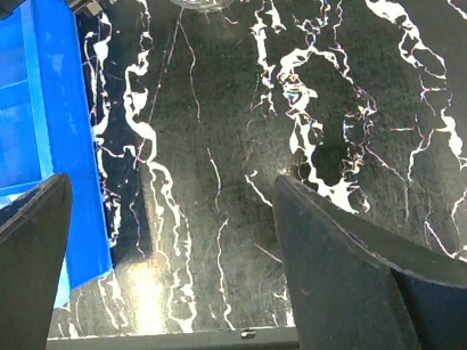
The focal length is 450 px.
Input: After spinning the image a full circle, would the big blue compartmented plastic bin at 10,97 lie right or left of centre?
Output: left
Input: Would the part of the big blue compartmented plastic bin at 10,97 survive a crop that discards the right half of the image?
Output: yes
